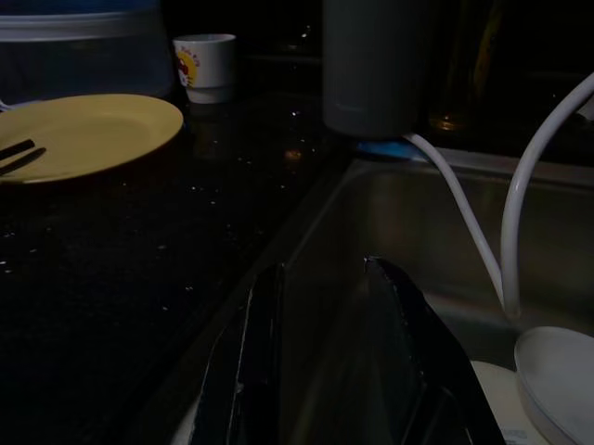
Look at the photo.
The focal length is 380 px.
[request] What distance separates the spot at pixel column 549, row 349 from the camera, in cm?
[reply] 36.2 cm
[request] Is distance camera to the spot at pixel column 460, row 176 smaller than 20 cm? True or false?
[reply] false
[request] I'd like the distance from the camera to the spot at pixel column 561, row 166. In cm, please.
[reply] 36.4 cm
